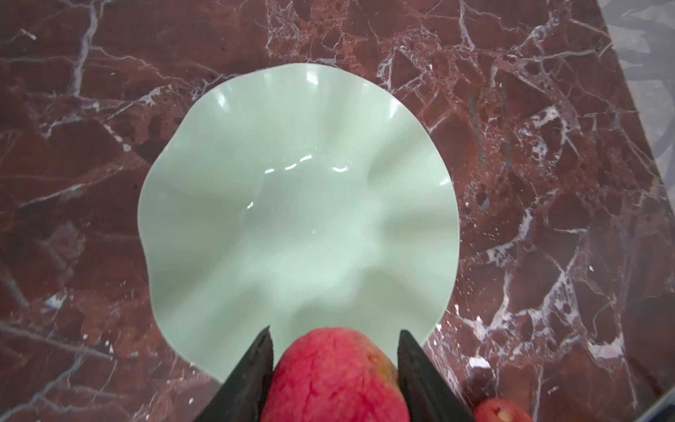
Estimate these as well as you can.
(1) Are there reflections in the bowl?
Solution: Yes, several small bright highlights show on its glossy inner surface.
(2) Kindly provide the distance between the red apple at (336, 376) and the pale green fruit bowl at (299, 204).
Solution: 161 mm
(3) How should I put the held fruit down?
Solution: Lower it gently before opening the gripper, so that it doesn't bruise or knock anything.
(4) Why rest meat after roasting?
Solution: Resting lets the juices settle, so less of them run out when the meat is carved.
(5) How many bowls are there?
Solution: Just one.
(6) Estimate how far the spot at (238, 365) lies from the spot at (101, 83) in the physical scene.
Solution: 257 mm
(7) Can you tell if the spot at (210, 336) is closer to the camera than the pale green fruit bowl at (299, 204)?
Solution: yes
